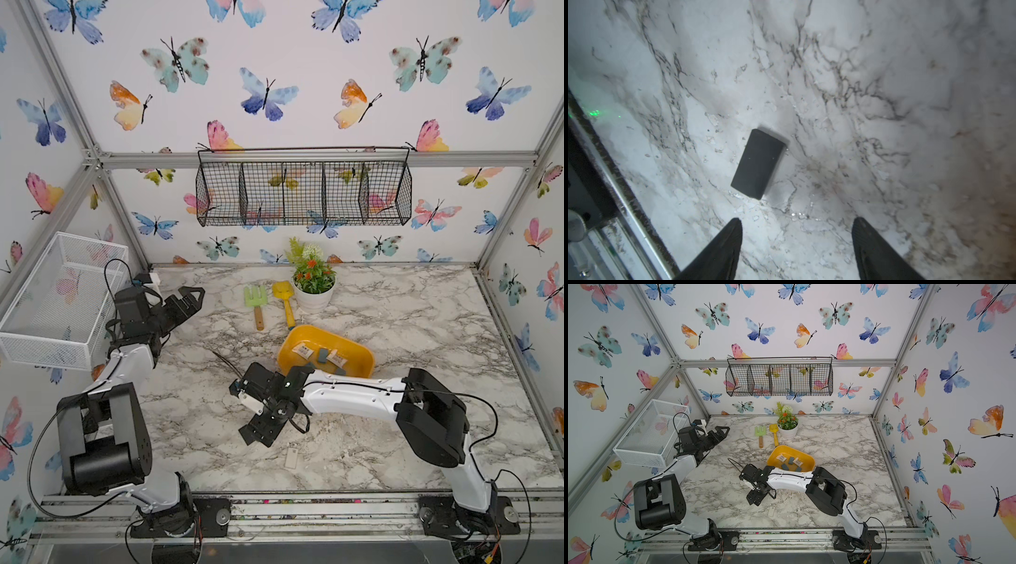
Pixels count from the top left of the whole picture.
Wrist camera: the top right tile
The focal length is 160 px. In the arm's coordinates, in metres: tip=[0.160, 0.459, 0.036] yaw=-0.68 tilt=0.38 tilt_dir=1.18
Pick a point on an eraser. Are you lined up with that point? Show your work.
Eraser: at (758, 163)
Spot straight below the gripper: (798, 205)
Gap right in the image ≈ -0.028 m
Gap up in the image ≈ 0.033 m
Image right, in the arm's axes = (cos(yaw), sin(yaw)) = (cos(-0.68), sin(-0.68)) = (0.778, -0.629)
Image up, in the arm's axes = (-sin(yaw), cos(yaw)) = (0.629, 0.778)
Move = gap right · image right + gap up · image up = -0.028 · (0.778, -0.629) + 0.033 · (0.629, 0.778) = (-0.001, 0.043) m
Target = tip + move = (0.160, 0.459) + (-0.001, 0.043) = (0.159, 0.502) m
Length of the move = √((-0.001)² + 0.043²) = 0.043 m
Lined up (within 0.02 m)? 0.043 ≥ 0.02, so no
